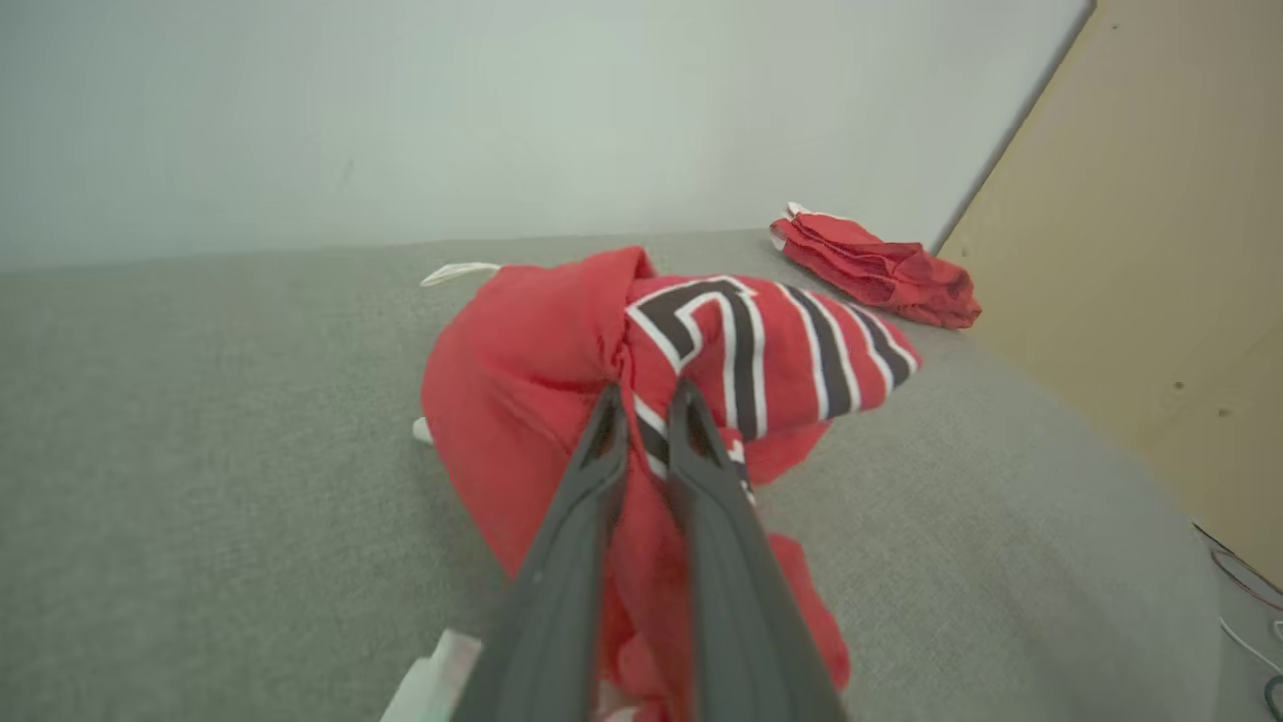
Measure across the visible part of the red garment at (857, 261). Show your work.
True size ≈ 20.6 cm
Opposite edges: (772, 232), (978, 303)
Apparent size = √((978 − 772)² + (303 − 232)²) = 218 px
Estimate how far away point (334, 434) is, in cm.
17.9
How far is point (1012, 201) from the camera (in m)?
0.828
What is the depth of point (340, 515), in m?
0.157
